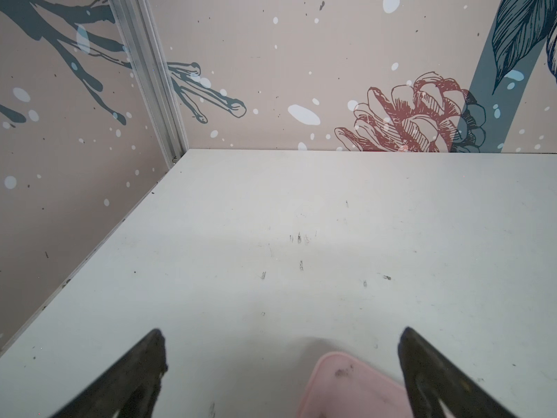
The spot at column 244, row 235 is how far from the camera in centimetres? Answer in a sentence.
The spot at column 244, row 235 has a depth from the camera of 28.2 cm.
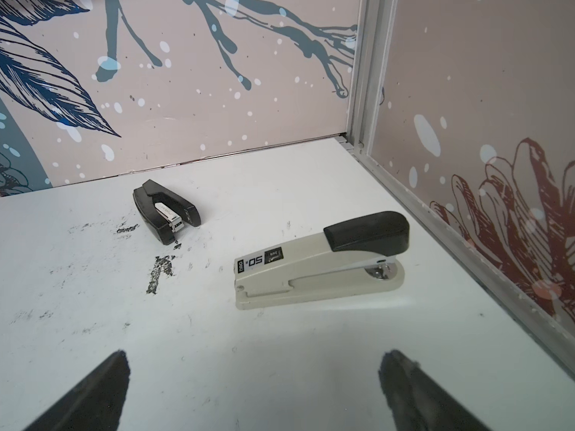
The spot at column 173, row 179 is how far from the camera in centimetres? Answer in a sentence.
The spot at column 173, row 179 has a depth from the camera of 38.3 cm.
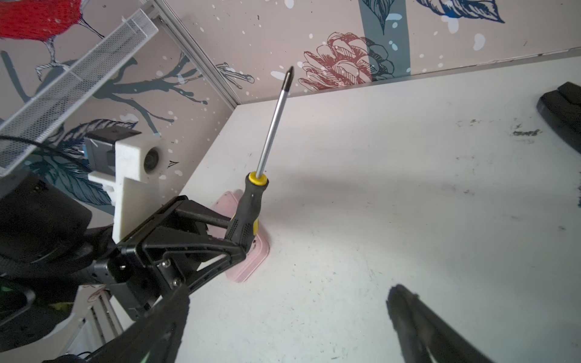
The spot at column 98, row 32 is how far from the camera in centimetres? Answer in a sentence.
The spot at column 98, row 32 has a depth from the camera of 52.9 cm.
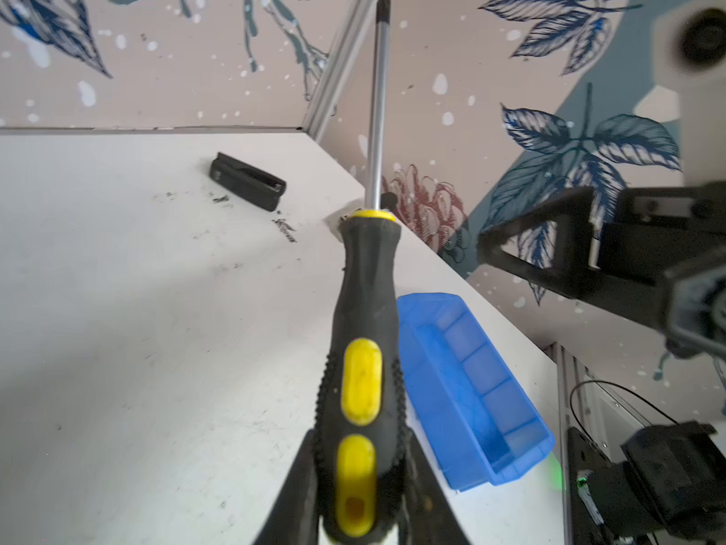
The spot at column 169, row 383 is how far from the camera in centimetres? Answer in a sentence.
The spot at column 169, row 383 has a depth from the camera of 24.5 cm.
